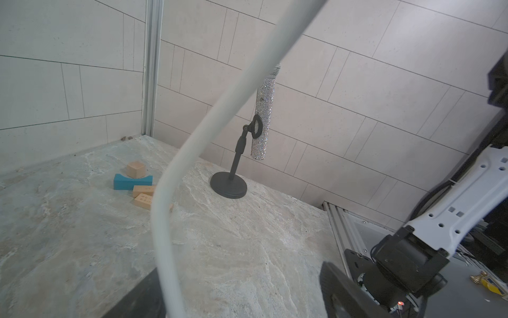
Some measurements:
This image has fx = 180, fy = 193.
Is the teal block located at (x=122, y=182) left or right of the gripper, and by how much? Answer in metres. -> The side-to-side move that centers the gripper on the teal block located at (x=122, y=182) is 0.270 m left.
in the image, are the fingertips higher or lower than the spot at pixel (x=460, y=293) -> In the image, the fingertips appear higher than the spot at pixel (x=460, y=293).
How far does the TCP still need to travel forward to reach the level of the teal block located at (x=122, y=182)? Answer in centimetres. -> The along-axis distance from the fingertips to the teal block located at (x=122, y=182) works out to 26.9 cm.
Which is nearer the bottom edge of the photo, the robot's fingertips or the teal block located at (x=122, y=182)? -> The robot's fingertips are nearer the bottom of the photo than the teal block located at (x=122, y=182).
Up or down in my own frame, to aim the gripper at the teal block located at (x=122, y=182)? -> For pointing at the teal block located at (x=122, y=182), the required vertical shift in gripper coordinates is down.
